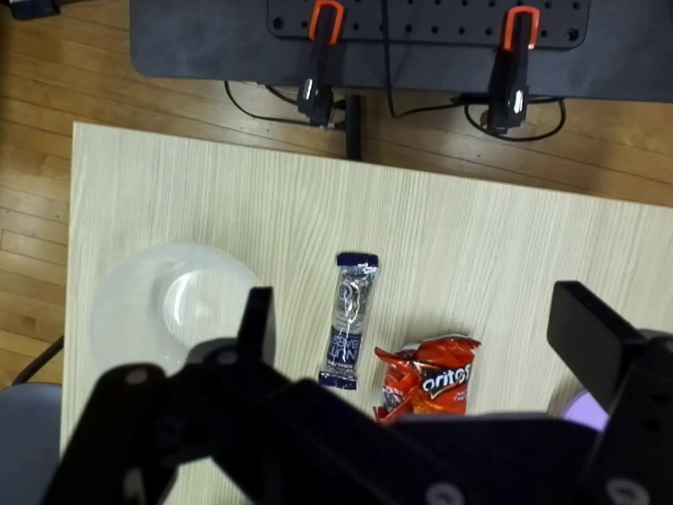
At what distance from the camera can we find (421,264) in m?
0.579

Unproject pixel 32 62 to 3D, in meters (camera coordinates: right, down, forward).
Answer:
(-0.780, -0.488, 1.278)

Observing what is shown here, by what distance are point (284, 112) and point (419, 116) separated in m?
0.331

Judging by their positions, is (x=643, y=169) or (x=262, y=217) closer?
(x=262, y=217)

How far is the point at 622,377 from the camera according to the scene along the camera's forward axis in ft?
0.408

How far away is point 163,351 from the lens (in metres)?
0.605

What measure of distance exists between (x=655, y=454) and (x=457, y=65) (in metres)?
0.496

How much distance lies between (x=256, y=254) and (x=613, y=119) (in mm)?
1008

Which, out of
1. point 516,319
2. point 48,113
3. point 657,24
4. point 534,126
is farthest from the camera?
point 48,113

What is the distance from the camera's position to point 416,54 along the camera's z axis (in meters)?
0.518

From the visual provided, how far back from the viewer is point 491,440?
90 millimetres

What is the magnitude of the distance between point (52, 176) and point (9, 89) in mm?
243

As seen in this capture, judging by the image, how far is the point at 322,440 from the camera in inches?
3.19

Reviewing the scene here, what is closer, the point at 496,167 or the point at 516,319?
the point at 516,319

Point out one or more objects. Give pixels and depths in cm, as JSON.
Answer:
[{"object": "bag", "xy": [438, 372], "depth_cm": 54.2}, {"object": "black stand", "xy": [200, 42], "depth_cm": 52.5}]

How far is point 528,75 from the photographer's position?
1.687 ft

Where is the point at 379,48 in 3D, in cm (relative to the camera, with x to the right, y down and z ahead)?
(4.3, -20.7, 51.8)

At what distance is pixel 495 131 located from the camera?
1.889ft
